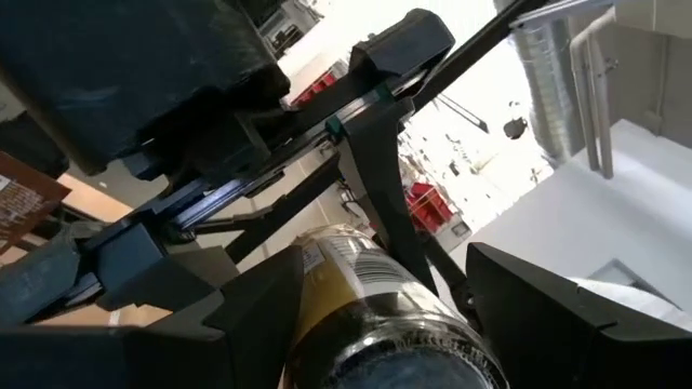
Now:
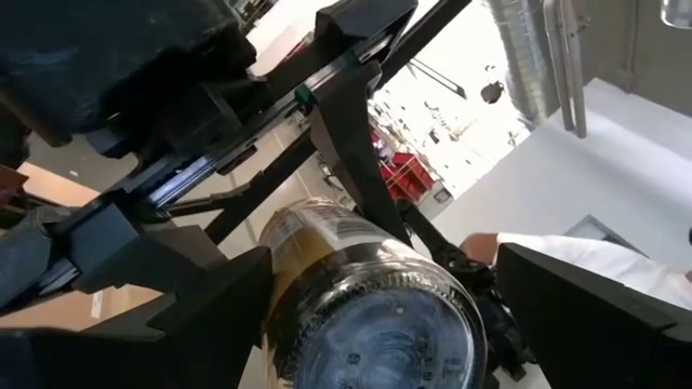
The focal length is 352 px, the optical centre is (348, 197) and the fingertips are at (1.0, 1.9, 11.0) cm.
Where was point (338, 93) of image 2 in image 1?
[369, 127]
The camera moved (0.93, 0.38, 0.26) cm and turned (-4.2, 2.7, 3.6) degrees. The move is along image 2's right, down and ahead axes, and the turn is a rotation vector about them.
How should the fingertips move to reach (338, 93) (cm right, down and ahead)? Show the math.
Match in image 1: (369, 127)
Lens distortion: small
Without the rotation = (369, 127) rotated by (4.2, -2.7, -3.6) degrees = (347, 99)
Parallax in x = 347 − 338 = 9 px, too small to triangulate
Depth by eye ≈ 12.7 cm
Right of the camera = (x − centre x) × depth ÷ focal length = (338 − 348) × 12.7 ÷ 352 = -0.4 cm
Down from the camera = (y − centre y) × depth ÷ focal length = (93 − 197) × 12.7 ÷ 352 = -3.8 cm
Offset = (right, down, depth) − fingertips = (-0.4, -3.8, 12.7) − (1.0, 1.9, 11.0) = (-1.4, -5.7, 1.7) cm
Would the fingertips close on that exact spot? no
